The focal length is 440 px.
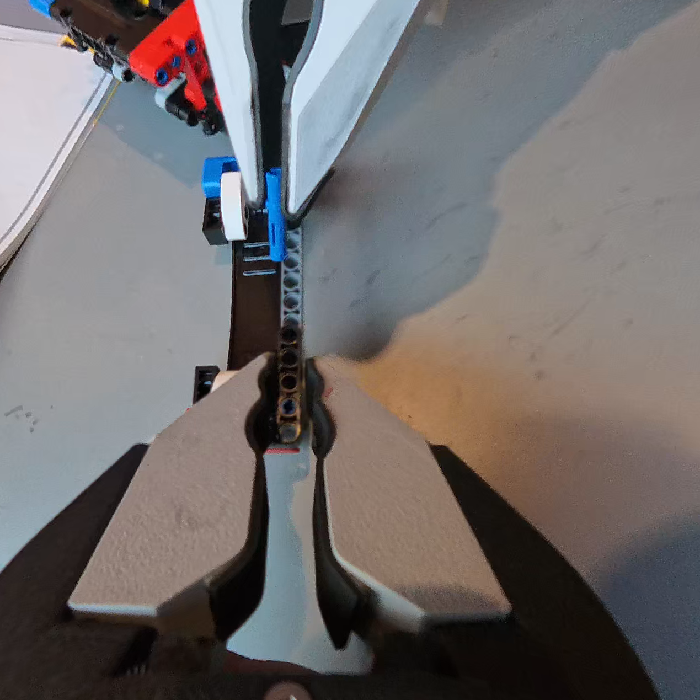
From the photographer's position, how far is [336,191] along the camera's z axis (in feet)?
0.66

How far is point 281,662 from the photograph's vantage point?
131 mm

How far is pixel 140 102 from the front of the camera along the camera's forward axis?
232 millimetres

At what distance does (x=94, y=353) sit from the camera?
179mm

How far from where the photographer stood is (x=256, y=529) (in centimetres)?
7.2

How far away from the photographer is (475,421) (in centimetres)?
15.9

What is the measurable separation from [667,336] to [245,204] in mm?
152

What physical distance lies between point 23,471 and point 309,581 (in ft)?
0.41

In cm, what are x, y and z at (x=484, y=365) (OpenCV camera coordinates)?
(4.6, 0.7, 16.7)

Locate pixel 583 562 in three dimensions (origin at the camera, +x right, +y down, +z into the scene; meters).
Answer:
(0.070, 0.067, 0.140)

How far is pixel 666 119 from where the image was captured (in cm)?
20.1

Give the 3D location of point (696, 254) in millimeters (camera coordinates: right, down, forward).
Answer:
(118, -31, 178)

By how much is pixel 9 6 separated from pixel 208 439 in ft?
1.12

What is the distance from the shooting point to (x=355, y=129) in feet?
0.37

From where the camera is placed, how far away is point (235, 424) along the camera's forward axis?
97 millimetres

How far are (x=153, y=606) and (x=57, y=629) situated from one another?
0.042 ft
